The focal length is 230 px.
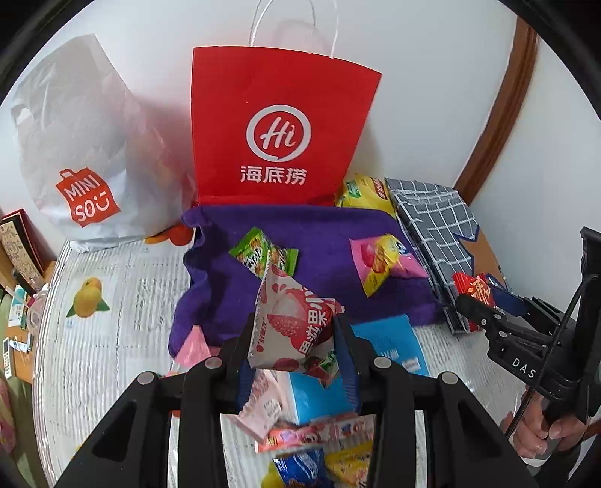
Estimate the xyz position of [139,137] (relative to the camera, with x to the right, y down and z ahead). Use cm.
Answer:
(-19.3, -15.2, 20.4)

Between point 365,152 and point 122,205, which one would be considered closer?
point 122,205

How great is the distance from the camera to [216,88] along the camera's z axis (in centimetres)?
19.6

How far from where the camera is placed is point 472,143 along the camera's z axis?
44.3 centimetres

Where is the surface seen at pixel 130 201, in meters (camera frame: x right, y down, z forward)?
(-0.216, -0.077, 0.236)

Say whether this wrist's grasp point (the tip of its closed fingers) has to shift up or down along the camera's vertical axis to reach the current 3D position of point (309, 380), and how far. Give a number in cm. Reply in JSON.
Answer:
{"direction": "down", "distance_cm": 6.9}

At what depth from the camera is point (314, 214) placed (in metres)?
0.373

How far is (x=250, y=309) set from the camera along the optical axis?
10.82 inches

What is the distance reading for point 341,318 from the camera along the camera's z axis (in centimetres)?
10.9

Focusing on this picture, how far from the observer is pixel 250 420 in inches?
6.70

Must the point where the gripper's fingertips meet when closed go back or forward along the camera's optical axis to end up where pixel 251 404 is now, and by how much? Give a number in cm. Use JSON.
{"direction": "forward", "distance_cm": 5.0}

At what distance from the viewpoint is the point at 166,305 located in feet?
0.839

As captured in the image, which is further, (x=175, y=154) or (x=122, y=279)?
(x=175, y=154)

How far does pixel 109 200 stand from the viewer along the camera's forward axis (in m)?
0.217

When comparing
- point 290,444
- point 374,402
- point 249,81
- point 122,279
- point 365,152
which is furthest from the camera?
point 365,152

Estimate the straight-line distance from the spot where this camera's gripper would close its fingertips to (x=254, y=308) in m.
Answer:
0.157

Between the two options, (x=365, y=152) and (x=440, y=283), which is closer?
(x=440, y=283)

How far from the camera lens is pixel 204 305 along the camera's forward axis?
0.771 feet

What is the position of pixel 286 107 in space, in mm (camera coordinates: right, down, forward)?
(-13, -186, 236)

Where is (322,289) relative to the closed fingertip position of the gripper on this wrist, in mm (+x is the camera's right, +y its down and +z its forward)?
(34, 4, 183)

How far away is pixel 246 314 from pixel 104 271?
0.231 meters

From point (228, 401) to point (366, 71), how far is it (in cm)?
32.4

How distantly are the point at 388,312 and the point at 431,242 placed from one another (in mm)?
147

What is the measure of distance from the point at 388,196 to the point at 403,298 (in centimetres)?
22.4

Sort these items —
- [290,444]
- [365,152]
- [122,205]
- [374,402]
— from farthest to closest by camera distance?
[365,152] > [122,205] > [290,444] > [374,402]

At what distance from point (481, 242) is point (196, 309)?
1.917 feet

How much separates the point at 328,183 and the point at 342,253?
4.38 inches
